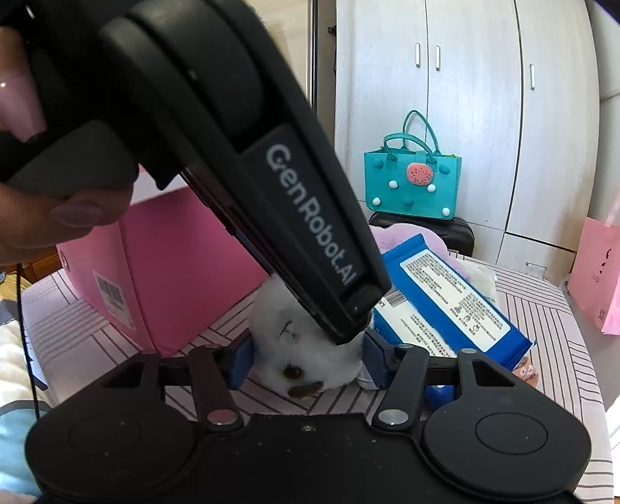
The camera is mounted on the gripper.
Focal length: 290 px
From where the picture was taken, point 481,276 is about 10.2 in away.
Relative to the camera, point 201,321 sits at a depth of 7.8 in.
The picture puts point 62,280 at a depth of 10.0 in.
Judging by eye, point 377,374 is 4.2 in from the camera.
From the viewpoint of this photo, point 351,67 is 34.4 in away.
